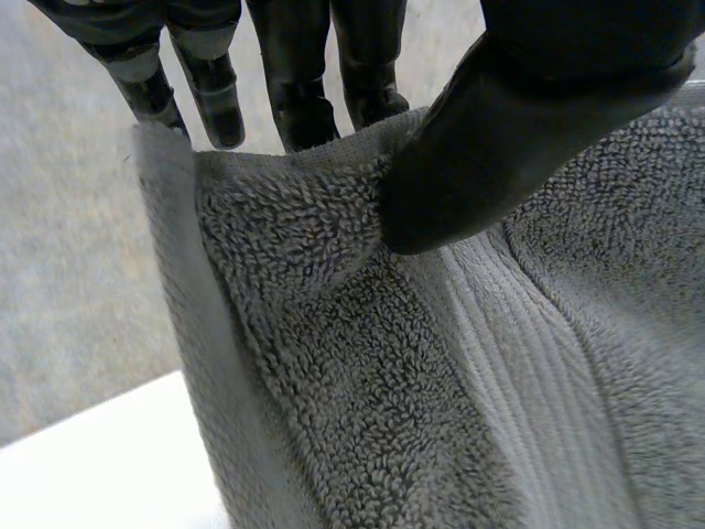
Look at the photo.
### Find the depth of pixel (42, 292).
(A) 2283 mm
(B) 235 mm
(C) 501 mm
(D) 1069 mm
C

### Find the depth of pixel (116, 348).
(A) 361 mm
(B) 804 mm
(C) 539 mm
C

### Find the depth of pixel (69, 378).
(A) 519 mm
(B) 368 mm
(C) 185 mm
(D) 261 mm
A

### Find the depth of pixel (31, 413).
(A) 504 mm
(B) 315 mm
A

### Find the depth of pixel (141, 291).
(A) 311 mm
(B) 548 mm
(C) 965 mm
B

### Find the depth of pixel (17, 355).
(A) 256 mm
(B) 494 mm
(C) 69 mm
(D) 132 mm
B

